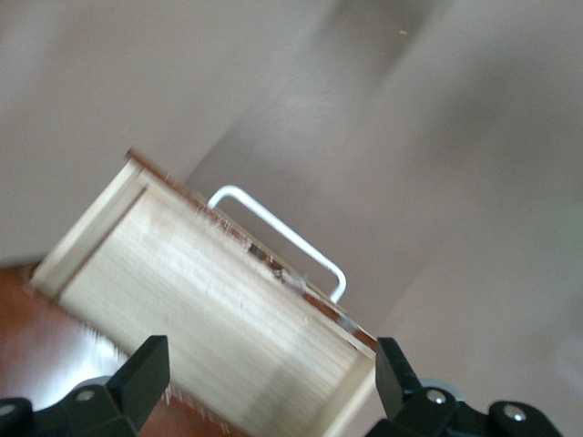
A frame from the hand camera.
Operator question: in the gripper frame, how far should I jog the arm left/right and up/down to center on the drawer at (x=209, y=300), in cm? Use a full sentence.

The alignment correction needed for the drawer at (x=209, y=300) in the tool frame is 8.2 cm left and 4.2 cm down.

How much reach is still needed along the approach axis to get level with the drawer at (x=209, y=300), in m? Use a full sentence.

The gripper's remaining advance to be level with the drawer at (x=209, y=300) is 0.216 m.

